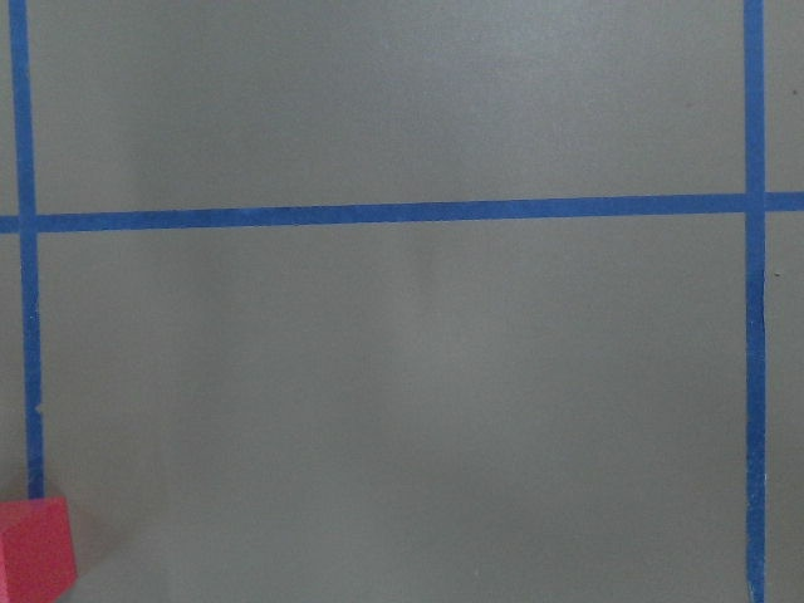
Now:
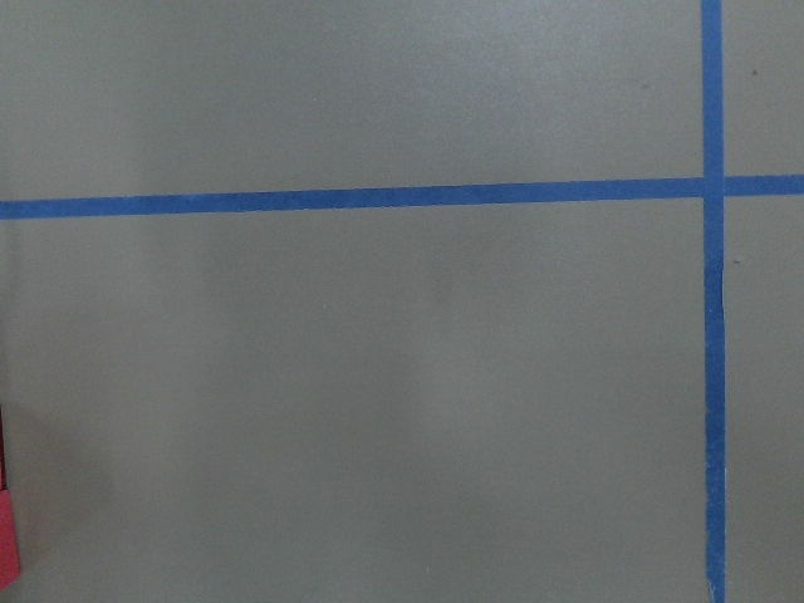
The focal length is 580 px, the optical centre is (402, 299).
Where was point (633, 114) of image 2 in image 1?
[677, 132]
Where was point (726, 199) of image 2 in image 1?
[767, 214]
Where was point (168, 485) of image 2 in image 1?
[223, 492]
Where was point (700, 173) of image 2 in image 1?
[742, 190]
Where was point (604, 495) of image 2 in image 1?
[648, 500]
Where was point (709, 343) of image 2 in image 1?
[750, 353]
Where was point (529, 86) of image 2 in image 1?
[576, 104]
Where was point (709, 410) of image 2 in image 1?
[749, 418]
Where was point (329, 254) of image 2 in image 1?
[381, 267]
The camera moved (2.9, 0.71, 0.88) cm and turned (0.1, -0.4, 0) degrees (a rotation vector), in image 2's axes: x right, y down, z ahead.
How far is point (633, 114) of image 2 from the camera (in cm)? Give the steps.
Same point in image 1: (677, 132)
Lens distortion: small
Without the rotation = (677, 132) rotated by (-0.1, 0.4, 0) degrees = (682, 133)
Disparity in x = 682 - 633 = 49 px
Pixels from centre = 682 - 402 = 280 px
Depth = (focal length * move right - pixels from centre * move ahead) / disparity = (580 * 2.9 - 280 * 0.88) / 49 = (1682 - 246.4) / 49 = 1435.6 / 49 = 29.3 cm
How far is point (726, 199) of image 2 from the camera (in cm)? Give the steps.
Same point in image 1: (767, 214)
Lens distortion: small
Without the rotation = (767, 214) rotated by (-0.1, 0.4, 0) degrees = (773, 215)
Disparity in x = 773 - 726 = 47 px
Pixels from centre = 773 - 402 = 371 px
Depth = (focal length * move right - pixels from centre * move ahead) / disparity = (580 * 2.9 - 371 * 0.88) / 47 = (1682 - 326.48) / 47 = 1355.52 / 47 = 28.8 cm
